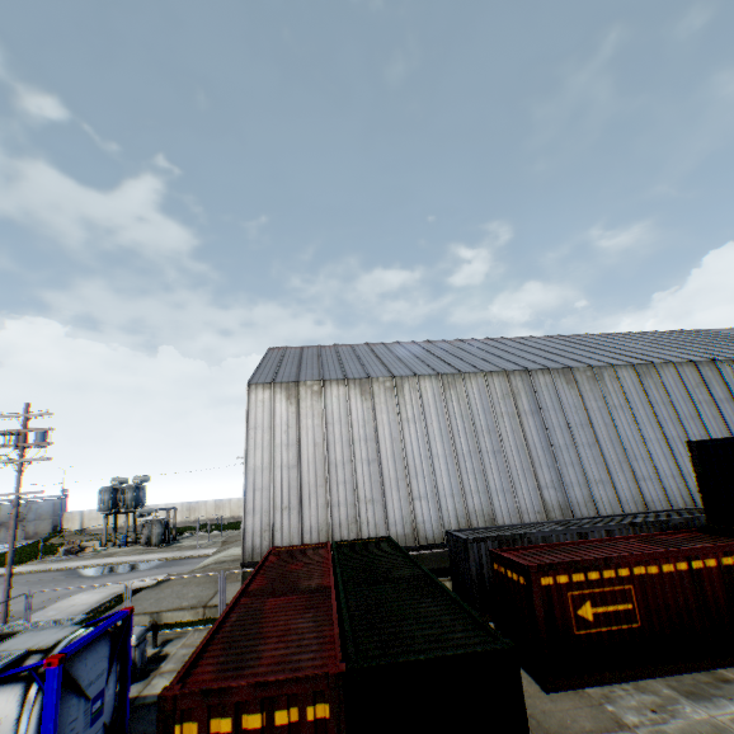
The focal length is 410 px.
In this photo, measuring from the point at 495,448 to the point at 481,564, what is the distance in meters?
8.73

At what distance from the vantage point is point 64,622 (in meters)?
8.98

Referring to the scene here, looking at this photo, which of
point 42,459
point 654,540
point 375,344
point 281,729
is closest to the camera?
point 281,729

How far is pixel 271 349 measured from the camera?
35117 millimetres

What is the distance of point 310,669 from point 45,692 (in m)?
4.84

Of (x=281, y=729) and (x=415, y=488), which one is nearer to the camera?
(x=281, y=729)

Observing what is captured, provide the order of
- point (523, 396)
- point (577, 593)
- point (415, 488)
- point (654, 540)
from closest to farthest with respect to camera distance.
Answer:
point (577, 593), point (654, 540), point (415, 488), point (523, 396)

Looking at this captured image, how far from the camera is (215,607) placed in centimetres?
1794

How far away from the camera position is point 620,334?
39.3 metres

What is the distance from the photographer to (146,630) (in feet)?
43.7

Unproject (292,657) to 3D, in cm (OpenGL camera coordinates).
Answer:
(-122, -481, -653)

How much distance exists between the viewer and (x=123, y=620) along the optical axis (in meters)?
9.35

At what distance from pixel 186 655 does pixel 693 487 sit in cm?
2683

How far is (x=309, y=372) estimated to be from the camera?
2628 centimetres

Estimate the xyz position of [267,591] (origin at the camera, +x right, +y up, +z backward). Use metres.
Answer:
(-2.67, -6.03, -10.64)

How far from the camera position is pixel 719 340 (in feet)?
113

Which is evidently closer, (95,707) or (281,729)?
(281,729)

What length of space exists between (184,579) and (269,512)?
27.0 ft

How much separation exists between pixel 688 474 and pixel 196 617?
27319 mm

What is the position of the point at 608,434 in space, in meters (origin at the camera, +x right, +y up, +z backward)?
(14.41, -4.13, -24.21)

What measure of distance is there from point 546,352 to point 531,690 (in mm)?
24943

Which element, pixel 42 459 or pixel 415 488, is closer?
pixel 42 459

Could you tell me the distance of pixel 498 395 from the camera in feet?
81.5
